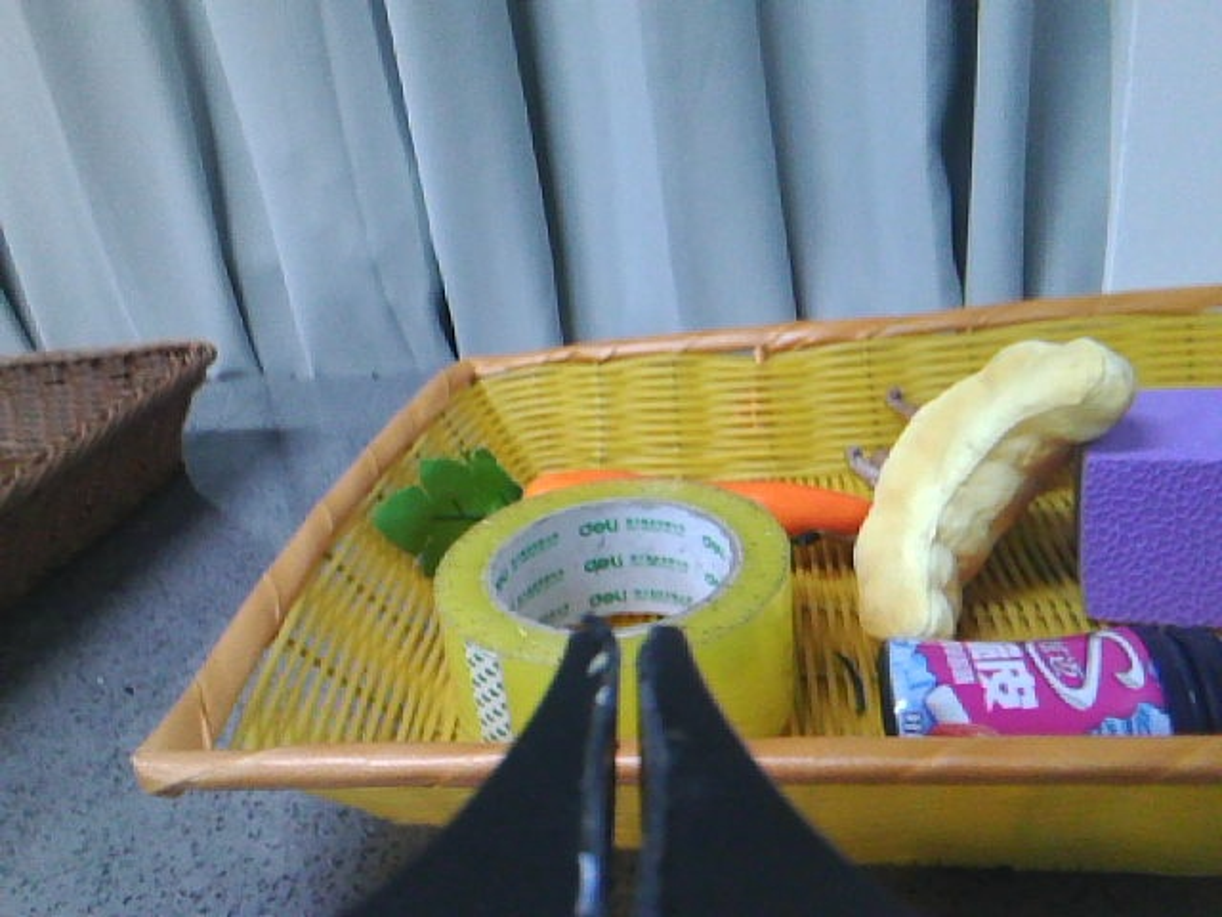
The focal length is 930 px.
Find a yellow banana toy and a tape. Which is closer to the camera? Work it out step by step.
Yellow banana toy: pixel (972, 480), depth: about 31.2 cm
Tape: pixel (615, 595), depth: about 34.9 cm
Depths: 31.2 < 34.9
Closer: yellow banana toy
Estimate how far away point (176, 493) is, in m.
0.518
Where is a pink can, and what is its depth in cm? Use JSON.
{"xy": [1043, 682], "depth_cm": 22.6}
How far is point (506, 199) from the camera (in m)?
0.613
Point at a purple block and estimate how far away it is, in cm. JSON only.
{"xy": [1154, 507], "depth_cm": 29.3}
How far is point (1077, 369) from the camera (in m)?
0.290
